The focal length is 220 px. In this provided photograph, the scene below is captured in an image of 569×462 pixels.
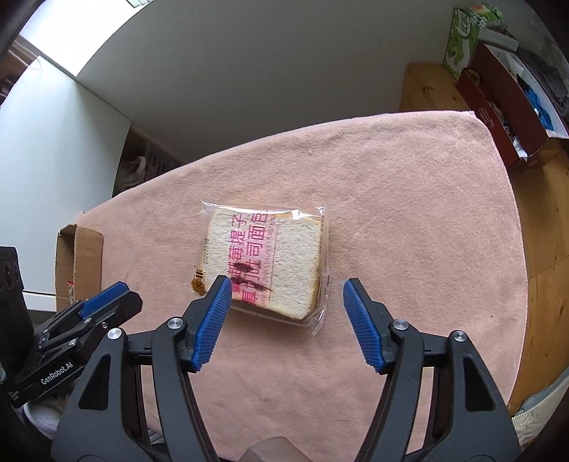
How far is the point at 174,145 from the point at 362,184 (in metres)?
0.847

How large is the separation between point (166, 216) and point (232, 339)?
16.6cm

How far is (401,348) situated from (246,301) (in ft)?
0.407

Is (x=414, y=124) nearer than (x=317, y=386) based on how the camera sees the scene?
No

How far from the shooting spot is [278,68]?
0.503 m

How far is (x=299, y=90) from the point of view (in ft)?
1.939

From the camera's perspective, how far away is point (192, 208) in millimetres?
235

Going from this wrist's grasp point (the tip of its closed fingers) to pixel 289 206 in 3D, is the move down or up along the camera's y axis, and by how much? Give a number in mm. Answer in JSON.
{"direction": "up", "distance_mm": 53}

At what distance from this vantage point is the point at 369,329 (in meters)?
0.077

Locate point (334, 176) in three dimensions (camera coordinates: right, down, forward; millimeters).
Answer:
(44, -44, 194)

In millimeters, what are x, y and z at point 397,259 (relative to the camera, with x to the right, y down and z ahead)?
(92, 29, 164)

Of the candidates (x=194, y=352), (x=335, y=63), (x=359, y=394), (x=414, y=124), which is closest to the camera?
(x=194, y=352)

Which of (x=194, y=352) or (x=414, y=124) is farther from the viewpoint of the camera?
(x=414, y=124)

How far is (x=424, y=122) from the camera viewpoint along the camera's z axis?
6.93 inches

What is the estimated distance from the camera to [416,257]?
0.159 m

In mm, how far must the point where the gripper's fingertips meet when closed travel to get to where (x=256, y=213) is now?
61

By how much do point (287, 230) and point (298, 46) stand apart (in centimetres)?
54.2

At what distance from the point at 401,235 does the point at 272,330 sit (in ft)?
0.457

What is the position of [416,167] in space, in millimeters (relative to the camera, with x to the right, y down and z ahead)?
(121, -53, 172)

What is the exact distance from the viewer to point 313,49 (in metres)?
0.439

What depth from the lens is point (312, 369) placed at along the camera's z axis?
0.530 feet

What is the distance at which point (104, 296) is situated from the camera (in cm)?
14.3

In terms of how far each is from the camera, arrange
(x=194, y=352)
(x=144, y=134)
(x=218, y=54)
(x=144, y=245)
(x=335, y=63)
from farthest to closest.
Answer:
(x=144, y=134) > (x=335, y=63) > (x=218, y=54) > (x=144, y=245) > (x=194, y=352)

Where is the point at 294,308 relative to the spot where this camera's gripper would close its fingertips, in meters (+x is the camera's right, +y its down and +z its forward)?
(0.006, 0.025, 0.023)

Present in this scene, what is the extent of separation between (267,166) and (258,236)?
0.293 ft

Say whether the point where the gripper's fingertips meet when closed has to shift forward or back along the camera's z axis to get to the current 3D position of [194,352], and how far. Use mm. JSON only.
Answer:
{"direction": "back", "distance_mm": 67}

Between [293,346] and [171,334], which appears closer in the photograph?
[171,334]
